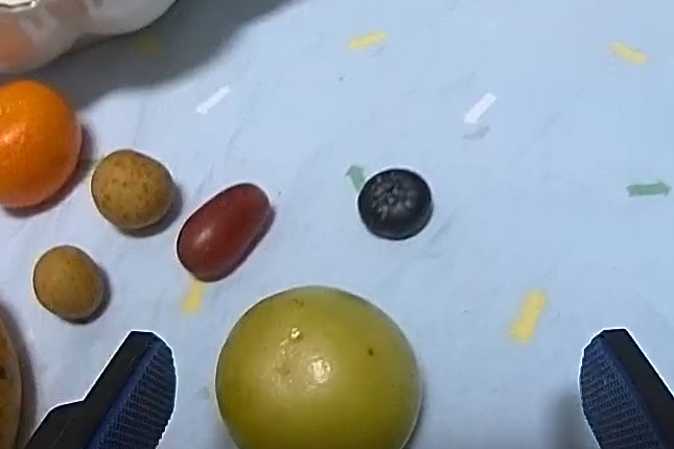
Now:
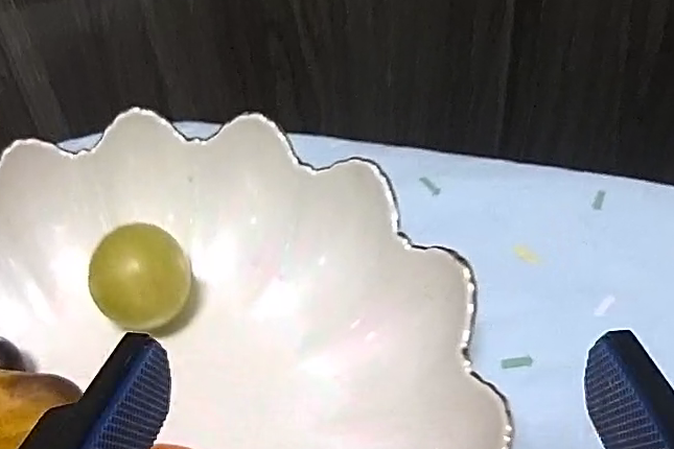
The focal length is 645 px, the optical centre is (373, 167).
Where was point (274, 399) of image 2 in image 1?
out of view
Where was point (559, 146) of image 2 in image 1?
out of view
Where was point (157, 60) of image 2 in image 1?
out of view
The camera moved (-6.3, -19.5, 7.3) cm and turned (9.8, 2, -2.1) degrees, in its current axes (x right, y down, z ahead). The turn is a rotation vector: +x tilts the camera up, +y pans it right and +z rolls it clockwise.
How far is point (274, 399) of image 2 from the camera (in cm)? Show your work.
In image 1: out of view, so can't triangulate
Depth by eye ≈ 26.4 cm
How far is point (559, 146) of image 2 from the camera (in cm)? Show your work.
In image 1: out of view, so can't triangulate
Depth by eye ≈ 61.6 cm
